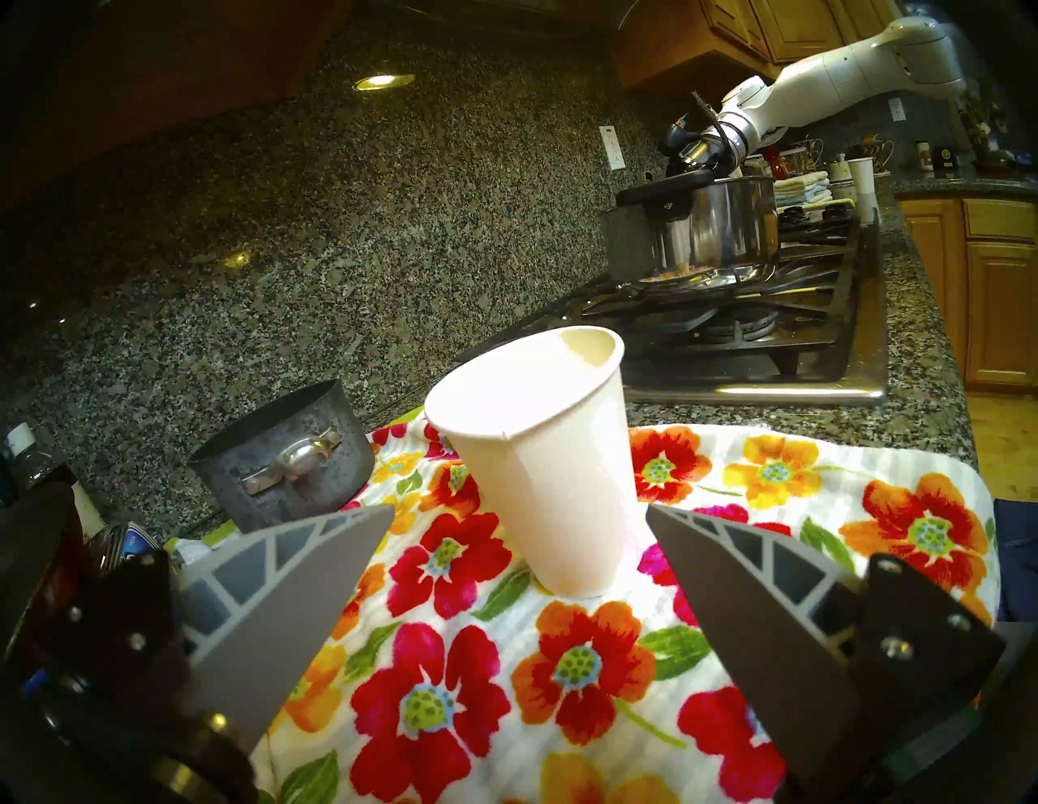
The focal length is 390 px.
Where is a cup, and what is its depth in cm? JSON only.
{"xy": [564, 495], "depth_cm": 14.3}
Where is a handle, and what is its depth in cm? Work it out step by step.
Location: (308, 453)
Endpoints: (246, 491), (339, 434)
Apparent span = √((339 - 246)² + (491 - 434)²) = 109 px
Real span ≈ 8.6 cm
Distance = focal length × real span / apparent span = 390 × 8.6 / 109 = 30.8 cm
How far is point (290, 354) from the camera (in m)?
0.494
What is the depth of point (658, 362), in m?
0.372
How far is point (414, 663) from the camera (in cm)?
17.3
